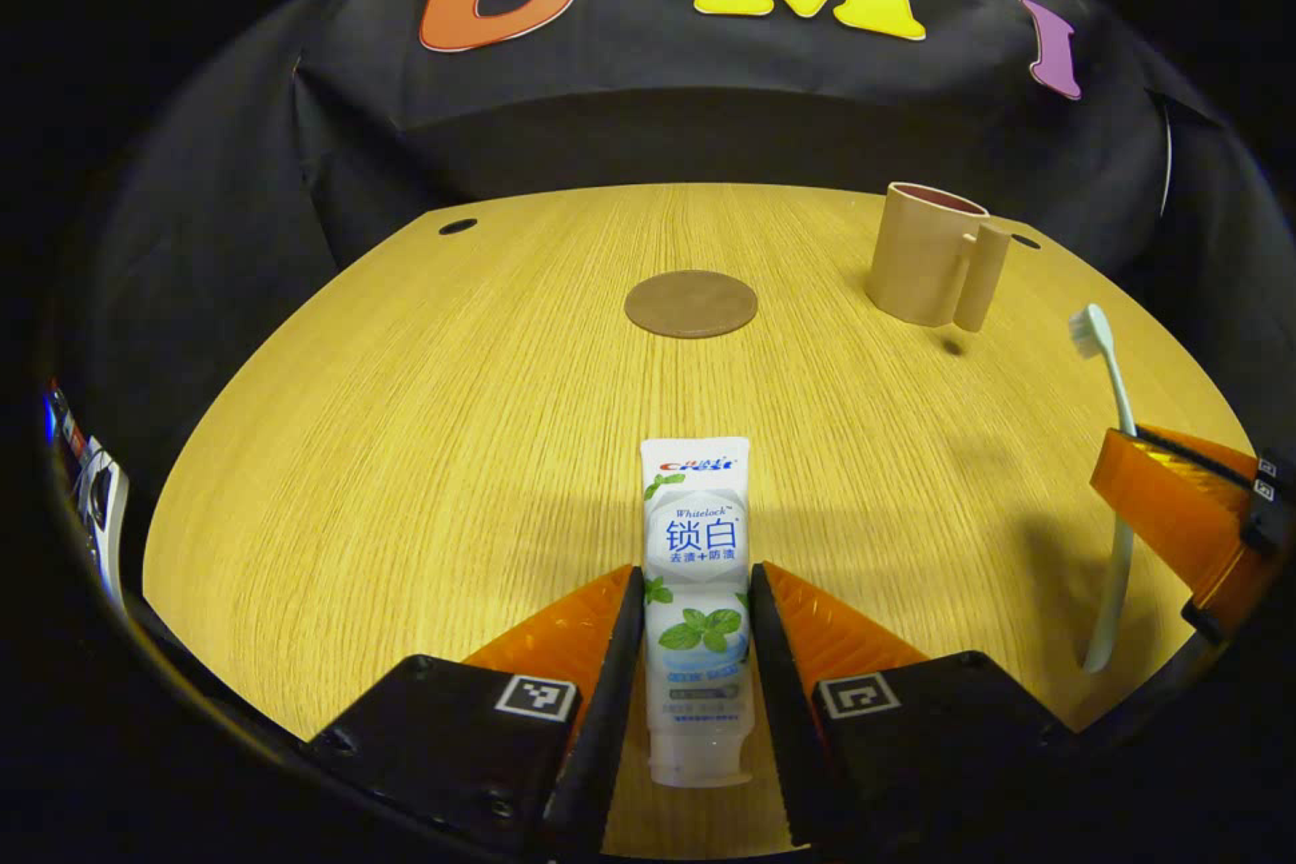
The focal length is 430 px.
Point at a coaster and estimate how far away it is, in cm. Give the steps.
Location: (691, 303)
Endpoints: (624, 304), (758, 304)
Size in the image = 758 − 624 = 134 px
True size ≈ 9.0 cm
Distance = focal length × true size / size in the image = 430 × 9.0 / 134 = 28.9 cm
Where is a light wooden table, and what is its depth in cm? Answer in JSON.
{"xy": [410, 422], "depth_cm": 19.2}
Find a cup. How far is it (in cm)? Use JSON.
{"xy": [926, 270], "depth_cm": 23.2}
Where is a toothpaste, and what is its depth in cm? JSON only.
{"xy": [698, 574], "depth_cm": 12.8}
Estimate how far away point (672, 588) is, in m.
0.12
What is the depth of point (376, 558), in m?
0.13
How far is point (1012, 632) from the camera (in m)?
0.11
